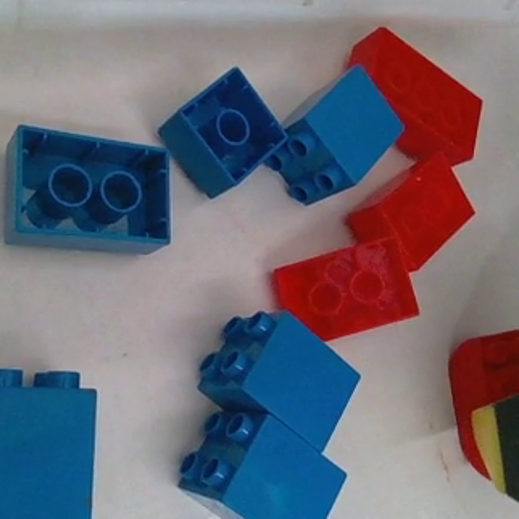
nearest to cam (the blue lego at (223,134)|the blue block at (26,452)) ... the blue block
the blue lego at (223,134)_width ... 36mm
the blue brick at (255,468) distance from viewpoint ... 198mm
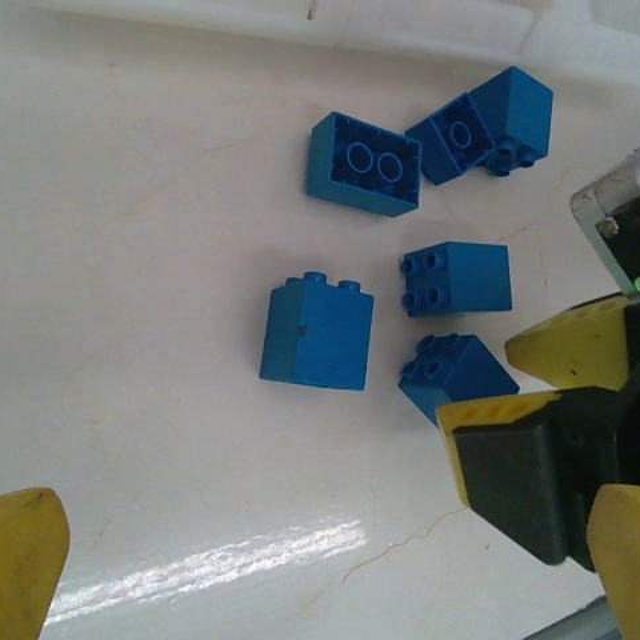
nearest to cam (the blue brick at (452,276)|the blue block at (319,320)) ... the blue block
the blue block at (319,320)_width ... 42mm
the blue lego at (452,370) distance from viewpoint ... 229mm
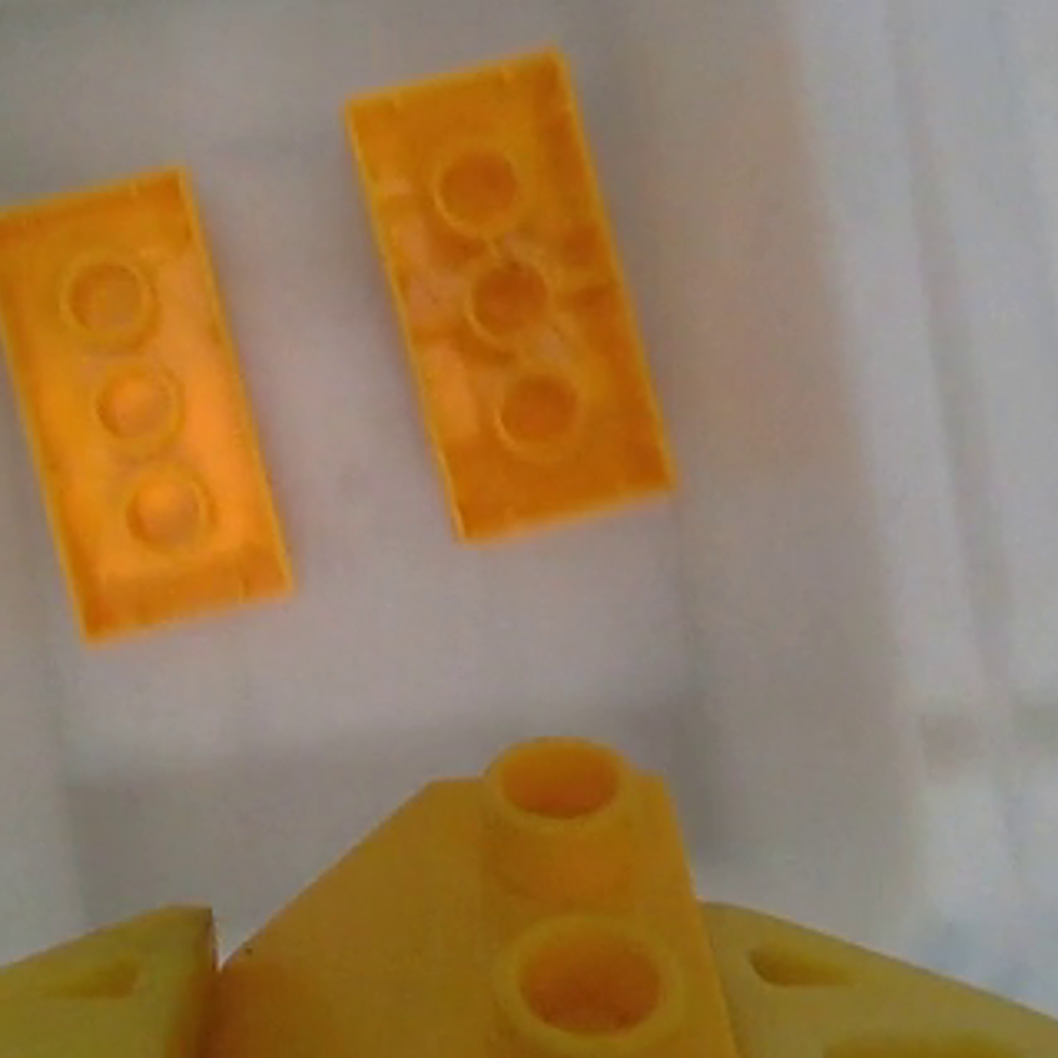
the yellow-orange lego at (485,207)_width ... 31mm
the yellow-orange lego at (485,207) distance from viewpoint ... 181mm
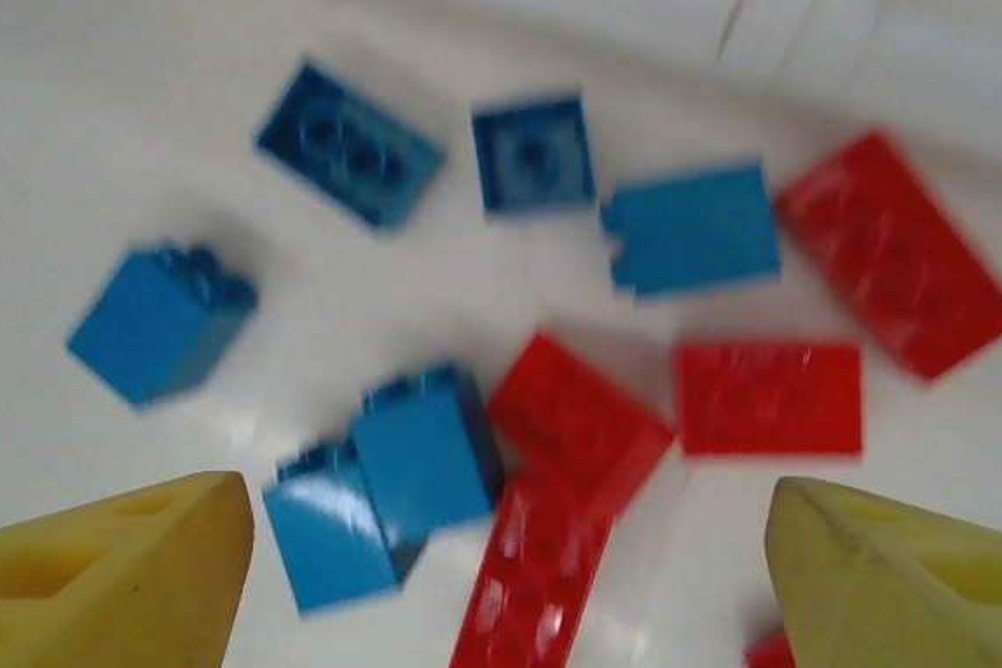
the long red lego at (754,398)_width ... 30mm
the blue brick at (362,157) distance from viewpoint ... 204mm
